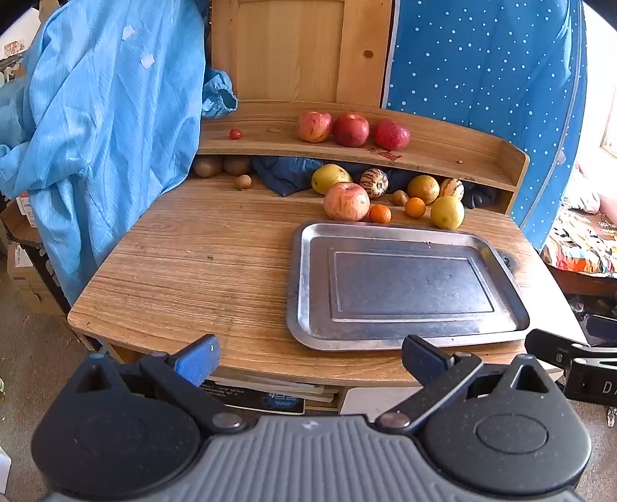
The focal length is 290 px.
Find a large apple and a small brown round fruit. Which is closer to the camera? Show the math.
Large apple: pixel (346, 201), depth: about 39.3 cm
Small brown round fruit: pixel (234, 164), depth: about 50.8 cm
Depths: 39.3 < 50.8
Answer: large apple
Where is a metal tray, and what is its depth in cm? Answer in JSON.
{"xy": [367, 286], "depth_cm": 33.2}
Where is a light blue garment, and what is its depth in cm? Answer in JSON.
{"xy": [99, 126], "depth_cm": 26.9}
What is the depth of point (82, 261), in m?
0.372
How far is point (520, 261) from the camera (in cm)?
38.6
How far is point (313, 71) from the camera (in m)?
0.472
